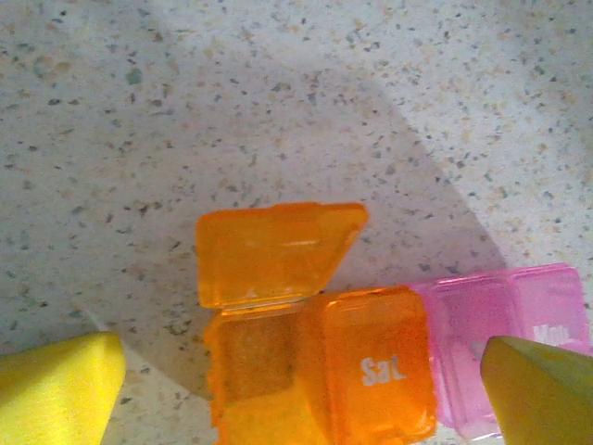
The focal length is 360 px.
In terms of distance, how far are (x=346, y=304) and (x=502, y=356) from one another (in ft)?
0.125

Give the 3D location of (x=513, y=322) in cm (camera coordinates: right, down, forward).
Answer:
(6.4, 2.9, 10.5)

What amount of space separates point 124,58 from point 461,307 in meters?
0.123

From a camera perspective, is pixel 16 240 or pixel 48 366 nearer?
pixel 48 366

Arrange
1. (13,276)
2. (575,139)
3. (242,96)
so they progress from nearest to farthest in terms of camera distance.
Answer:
(13,276) < (242,96) < (575,139)

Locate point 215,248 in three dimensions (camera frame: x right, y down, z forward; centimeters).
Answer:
(-1.8, 0.6, 8.1)

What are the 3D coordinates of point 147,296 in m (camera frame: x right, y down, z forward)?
(-0.042, 0.021, 0.100)

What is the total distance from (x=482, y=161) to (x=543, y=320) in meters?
0.059

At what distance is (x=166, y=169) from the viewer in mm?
105

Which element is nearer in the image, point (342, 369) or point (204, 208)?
point (342, 369)

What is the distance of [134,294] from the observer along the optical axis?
0.100 meters

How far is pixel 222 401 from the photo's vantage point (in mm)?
87

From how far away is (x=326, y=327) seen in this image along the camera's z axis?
0.084 metres

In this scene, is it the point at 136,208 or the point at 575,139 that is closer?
the point at 136,208

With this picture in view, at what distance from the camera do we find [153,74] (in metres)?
0.107

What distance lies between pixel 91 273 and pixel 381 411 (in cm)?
8.3

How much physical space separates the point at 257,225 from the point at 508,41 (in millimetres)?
135

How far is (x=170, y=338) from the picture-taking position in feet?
0.330

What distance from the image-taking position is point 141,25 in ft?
0.352

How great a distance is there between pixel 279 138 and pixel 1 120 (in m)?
0.076

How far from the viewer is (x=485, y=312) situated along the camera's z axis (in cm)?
10.5

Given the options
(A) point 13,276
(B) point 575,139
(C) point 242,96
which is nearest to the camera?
(A) point 13,276

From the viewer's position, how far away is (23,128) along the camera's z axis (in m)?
0.096
